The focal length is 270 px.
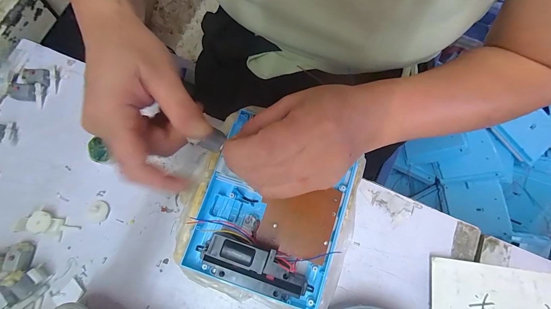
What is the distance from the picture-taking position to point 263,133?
151 mm

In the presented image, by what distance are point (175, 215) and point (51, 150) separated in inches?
6.58

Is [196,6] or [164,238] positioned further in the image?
[196,6]

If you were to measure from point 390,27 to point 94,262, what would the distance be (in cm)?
36.5

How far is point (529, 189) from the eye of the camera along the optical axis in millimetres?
675

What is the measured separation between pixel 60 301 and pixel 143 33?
0.28 m

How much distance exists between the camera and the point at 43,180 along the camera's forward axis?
30.2 centimetres

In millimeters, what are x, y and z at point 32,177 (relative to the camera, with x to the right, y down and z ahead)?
(-275, 26, 302)

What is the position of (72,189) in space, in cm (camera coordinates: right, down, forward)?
(-23.0, 4.0, 30.1)

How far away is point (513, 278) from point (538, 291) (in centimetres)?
2.8

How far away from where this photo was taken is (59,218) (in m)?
0.29

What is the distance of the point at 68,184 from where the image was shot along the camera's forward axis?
30.3cm

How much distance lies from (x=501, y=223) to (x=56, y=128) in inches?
34.30

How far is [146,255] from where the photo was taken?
11.32 inches

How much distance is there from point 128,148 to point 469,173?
725mm

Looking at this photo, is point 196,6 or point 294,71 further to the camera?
point 196,6

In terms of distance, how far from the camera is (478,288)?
277 mm

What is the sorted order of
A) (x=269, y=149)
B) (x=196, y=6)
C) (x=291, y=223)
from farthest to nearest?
(x=196, y=6)
(x=291, y=223)
(x=269, y=149)

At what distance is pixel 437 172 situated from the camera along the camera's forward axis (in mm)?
655

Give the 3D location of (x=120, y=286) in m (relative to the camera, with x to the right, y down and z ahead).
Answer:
(-0.162, 0.138, 0.280)

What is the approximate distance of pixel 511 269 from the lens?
281 millimetres

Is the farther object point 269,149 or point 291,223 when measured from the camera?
point 291,223

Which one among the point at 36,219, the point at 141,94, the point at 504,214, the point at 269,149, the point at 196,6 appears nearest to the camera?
the point at 269,149
